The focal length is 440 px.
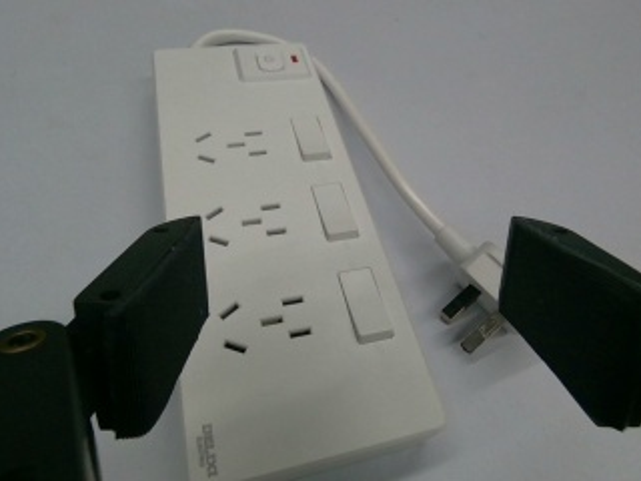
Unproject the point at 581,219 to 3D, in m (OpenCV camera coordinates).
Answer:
(0.141, -0.011, 0.231)

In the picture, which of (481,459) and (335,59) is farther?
(335,59)

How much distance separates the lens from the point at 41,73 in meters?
0.246

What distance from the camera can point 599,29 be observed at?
0.341 meters

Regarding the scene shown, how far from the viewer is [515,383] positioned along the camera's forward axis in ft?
0.584

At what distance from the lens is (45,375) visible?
6.1 cm

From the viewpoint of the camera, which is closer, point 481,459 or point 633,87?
point 481,459

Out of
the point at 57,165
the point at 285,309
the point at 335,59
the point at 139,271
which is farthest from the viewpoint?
the point at 335,59

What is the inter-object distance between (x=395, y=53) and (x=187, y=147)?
168 mm

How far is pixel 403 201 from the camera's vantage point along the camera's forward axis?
22.4cm

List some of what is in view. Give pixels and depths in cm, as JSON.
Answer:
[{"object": "plug", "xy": [471, 301], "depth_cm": 17.7}, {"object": "strip", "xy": [289, 271], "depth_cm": 16.8}]

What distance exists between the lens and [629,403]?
0.239ft

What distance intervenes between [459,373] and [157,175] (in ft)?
0.552

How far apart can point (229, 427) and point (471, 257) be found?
0.110 meters

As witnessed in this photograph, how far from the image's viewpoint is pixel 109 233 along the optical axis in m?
0.196

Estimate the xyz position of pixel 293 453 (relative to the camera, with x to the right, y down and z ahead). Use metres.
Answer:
(-0.008, 0.066, 0.134)

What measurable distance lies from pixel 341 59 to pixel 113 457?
0.249m

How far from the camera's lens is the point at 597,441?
16.9cm
